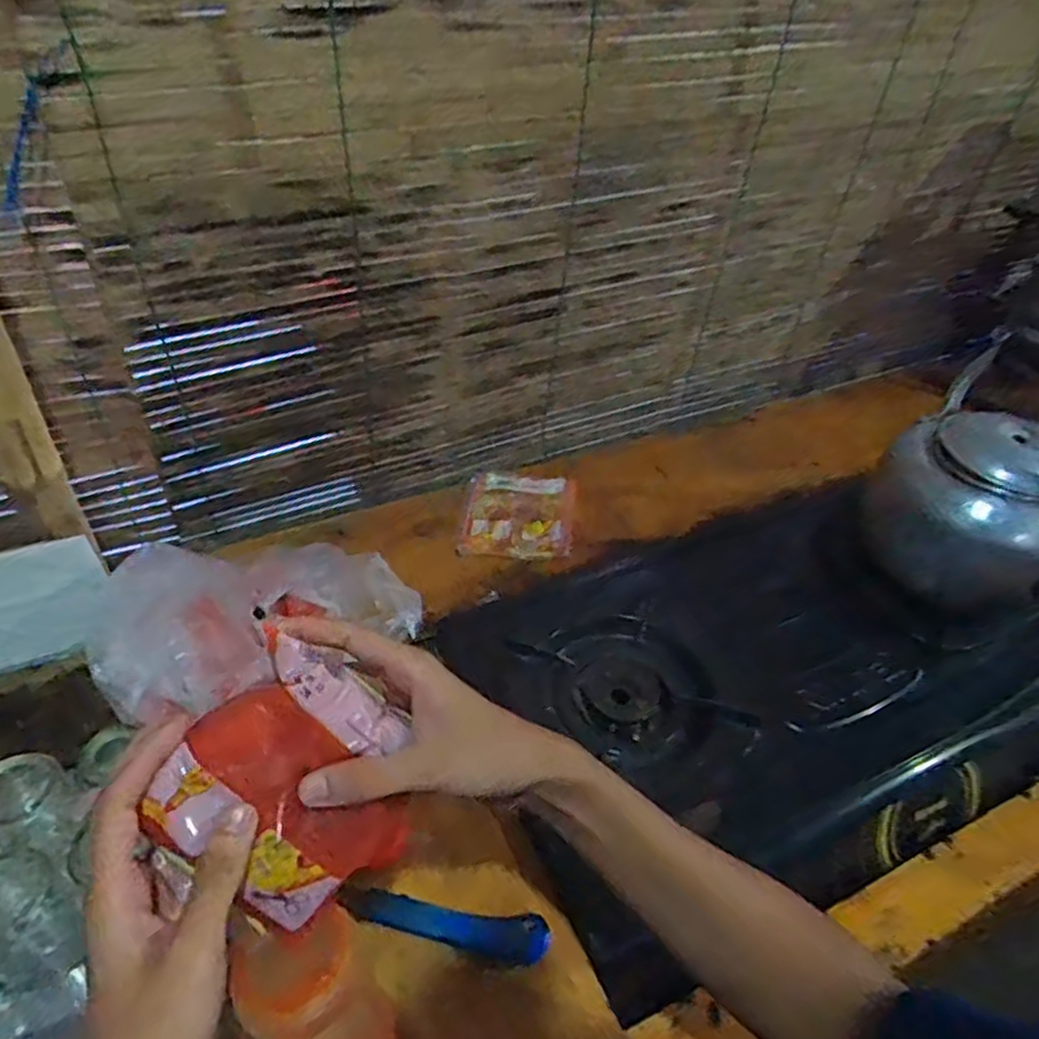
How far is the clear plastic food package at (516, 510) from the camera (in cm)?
86.8
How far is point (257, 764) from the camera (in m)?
0.330
